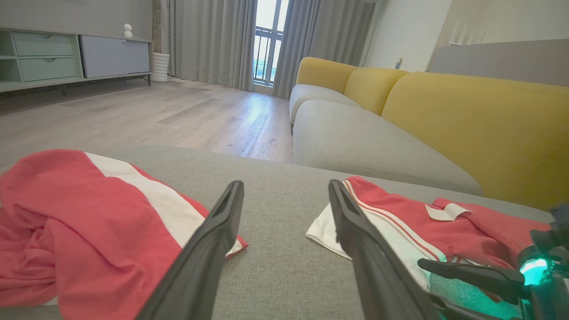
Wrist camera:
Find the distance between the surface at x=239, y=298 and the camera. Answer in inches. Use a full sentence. From the viewpoint of this photo, the surface at x=239, y=298 is 7.0 inches away.
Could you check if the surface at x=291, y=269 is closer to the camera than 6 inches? No
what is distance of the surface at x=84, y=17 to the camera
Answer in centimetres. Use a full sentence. From the viewpoint of this photo, the surface at x=84, y=17 is 187.6 centimetres away.
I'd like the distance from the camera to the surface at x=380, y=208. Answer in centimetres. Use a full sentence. The surface at x=380, y=208 is at a depth of 30.7 centimetres.
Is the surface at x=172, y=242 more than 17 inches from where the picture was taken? No
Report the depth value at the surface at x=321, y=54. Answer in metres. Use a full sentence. In camera coordinates, the surface at x=321, y=54 has a depth of 3.305 metres.
